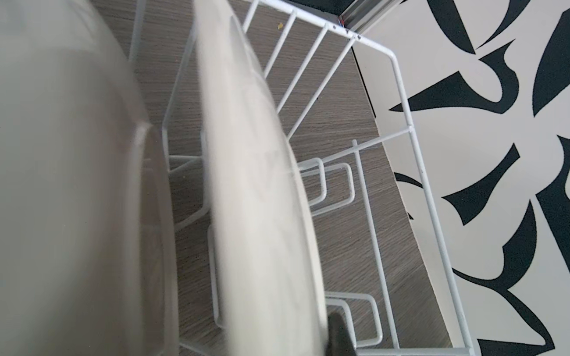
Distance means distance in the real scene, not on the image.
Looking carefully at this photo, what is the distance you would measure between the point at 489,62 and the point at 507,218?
183 millimetres

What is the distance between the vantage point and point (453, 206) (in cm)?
39.9

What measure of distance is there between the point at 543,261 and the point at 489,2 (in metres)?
0.30

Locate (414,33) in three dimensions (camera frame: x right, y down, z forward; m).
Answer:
(0.190, -0.197, 0.402)

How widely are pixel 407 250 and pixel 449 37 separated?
26.9 cm

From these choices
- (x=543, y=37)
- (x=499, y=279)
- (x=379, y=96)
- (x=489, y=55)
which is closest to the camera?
(x=543, y=37)

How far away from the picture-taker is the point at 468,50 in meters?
0.35

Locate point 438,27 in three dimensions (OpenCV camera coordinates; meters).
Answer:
(0.211, -0.193, 0.373)

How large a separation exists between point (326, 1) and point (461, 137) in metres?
0.26

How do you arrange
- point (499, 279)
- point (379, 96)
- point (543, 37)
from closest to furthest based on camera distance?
1. point (543, 37)
2. point (499, 279)
3. point (379, 96)

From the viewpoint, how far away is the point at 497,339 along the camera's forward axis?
37.9cm

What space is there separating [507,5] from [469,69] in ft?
0.24

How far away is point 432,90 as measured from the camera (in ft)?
1.29

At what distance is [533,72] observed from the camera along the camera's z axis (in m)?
0.30

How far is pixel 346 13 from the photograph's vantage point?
0.45 m

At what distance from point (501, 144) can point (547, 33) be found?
4.79 inches

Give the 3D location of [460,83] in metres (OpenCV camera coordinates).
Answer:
(0.234, -0.117, 0.364)

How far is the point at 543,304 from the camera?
33.2cm

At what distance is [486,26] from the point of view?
0.33 m

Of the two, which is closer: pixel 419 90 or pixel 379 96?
pixel 419 90

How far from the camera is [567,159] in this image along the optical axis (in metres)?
0.29

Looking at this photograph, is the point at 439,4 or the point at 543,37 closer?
the point at 543,37
